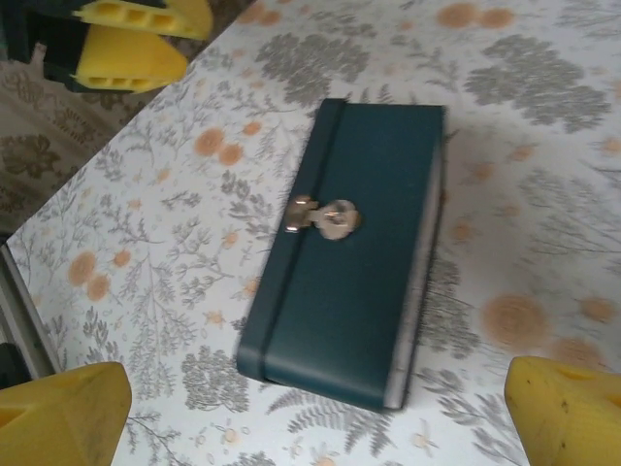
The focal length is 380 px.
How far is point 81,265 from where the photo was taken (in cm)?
42.7

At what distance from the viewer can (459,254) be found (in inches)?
11.72

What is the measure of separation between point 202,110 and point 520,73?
1.161 ft

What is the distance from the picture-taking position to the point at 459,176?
326mm

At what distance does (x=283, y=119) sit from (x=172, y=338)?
0.831ft

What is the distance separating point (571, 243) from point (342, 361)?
0.695 feet

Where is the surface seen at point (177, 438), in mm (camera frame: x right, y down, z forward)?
(-112, 169, 309)

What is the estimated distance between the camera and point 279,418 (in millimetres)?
289

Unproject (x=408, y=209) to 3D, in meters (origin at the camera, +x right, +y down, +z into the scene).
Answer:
(0.048, -0.012, 0.190)

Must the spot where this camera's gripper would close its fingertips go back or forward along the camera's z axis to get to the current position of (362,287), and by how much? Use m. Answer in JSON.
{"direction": "forward", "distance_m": 0.087}

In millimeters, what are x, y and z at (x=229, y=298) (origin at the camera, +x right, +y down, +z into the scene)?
(-77, 60, 348)

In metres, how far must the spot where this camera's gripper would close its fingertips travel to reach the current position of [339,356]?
0.081

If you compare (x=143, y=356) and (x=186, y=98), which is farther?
(x=186, y=98)

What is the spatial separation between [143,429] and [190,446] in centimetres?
5.1

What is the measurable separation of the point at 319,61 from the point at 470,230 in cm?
26.9

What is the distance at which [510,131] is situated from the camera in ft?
1.075

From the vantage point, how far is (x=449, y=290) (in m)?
0.289

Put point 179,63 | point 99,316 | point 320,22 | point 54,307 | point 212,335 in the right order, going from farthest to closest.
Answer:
point 320,22
point 54,307
point 99,316
point 212,335
point 179,63

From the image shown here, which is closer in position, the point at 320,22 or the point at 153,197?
the point at 153,197

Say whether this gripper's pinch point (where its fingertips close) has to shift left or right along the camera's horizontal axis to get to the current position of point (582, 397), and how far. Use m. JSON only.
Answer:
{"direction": "right", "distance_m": 0.049}

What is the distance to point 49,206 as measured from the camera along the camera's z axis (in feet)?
1.616

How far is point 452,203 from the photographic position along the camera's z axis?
0.317 metres

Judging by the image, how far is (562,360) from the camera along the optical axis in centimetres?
24.8

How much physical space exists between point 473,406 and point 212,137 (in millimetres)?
375

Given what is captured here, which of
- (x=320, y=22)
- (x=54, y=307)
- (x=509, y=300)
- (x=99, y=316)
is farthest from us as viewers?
(x=320, y=22)

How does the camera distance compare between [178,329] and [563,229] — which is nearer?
[563,229]

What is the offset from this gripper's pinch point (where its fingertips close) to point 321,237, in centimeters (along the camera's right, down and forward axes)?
(0.3, -3.3, 10.6)
